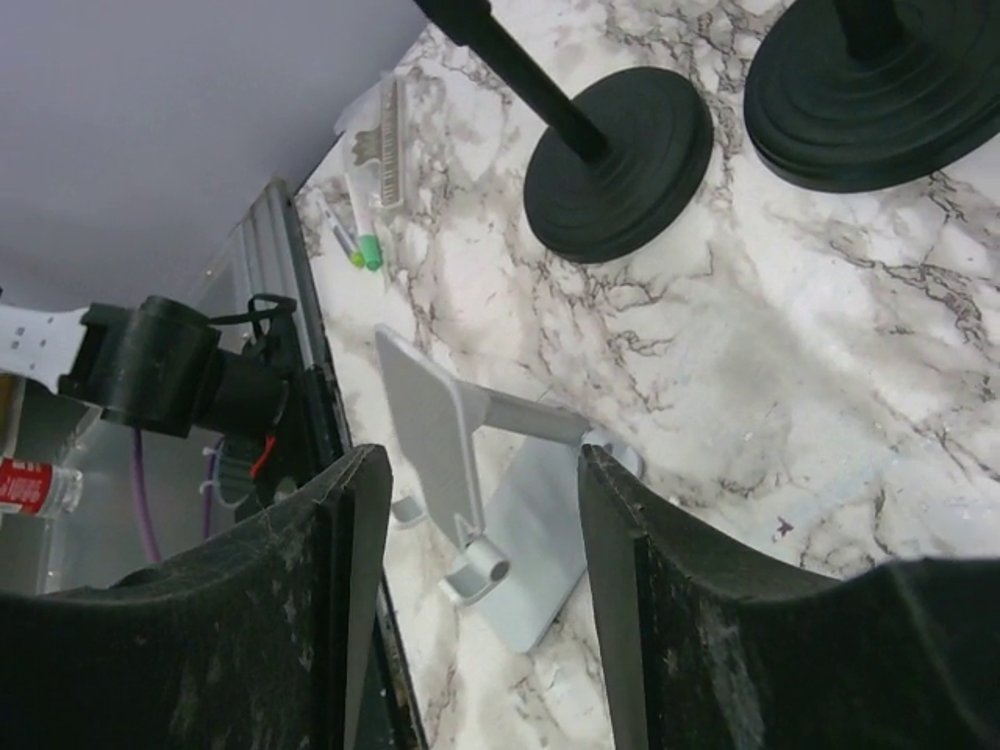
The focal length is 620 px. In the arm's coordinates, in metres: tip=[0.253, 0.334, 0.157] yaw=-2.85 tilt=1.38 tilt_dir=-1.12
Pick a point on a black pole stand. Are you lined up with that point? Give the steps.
Black pole stand: at (872, 92)
Spot straight below the gripper: (707, 543)
Error right in the image ≈ 0.104 m
Error up in the image ≈ 0.157 m
Image right, in the arm's axes = (cos(yaw), sin(yaw)) = (cos(-2.85), sin(-2.85)) = (-0.958, -0.287)
Image up, in the arm's axes = (-sin(yaw), cos(yaw)) = (0.287, -0.958)
Move = error right · image right + error up · image up = 0.104 · (-0.958, -0.287) + 0.157 · (0.287, -0.958) = (-0.055, -0.180) m
New position = tip + move = (0.253, 0.334) + (-0.055, -0.180) = (0.198, 0.154) m
Distance to move = √((-0.055)² + (-0.180)²) = 0.188 m
Lined up (within 0.02 m)? 0.188 ≥ 0.02, so no
